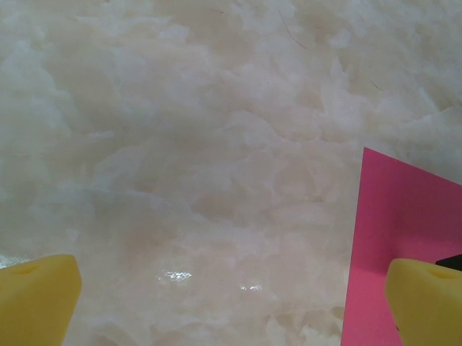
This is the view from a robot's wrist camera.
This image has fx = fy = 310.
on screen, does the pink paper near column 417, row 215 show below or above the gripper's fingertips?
above
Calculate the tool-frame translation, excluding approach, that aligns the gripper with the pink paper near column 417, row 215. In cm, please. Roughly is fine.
13 centimeters to the right, 6 centimeters down
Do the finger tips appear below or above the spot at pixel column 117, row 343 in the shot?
above
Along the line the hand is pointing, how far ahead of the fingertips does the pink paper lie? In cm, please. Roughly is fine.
11 centimeters
